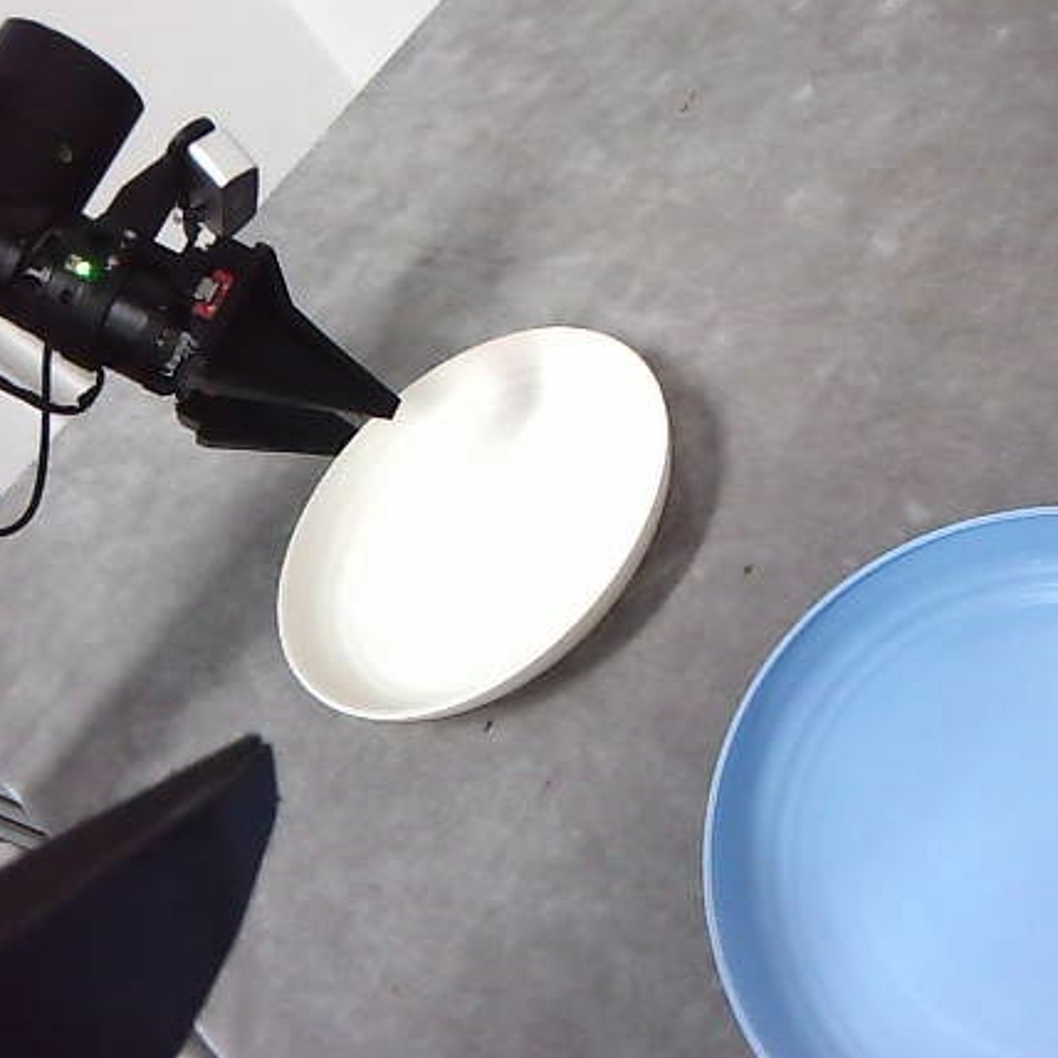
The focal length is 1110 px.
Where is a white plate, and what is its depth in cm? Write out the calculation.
Pixel: (480, 522)
Edges: (313, 691), (642, 362)
Size in pixels = √((642 − 313)² + (691 − 362)²) = 465 px
Actual size ≈ 19.5 cm
Depth = focal length × actual size ÷ size in pixels = 1110 × 19.5 ÷ 465 = 46.5 cm
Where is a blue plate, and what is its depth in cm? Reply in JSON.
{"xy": [920, 930], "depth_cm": 32.2}
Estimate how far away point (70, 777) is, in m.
0.544
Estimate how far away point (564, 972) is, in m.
0.368
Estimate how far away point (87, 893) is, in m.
0.090
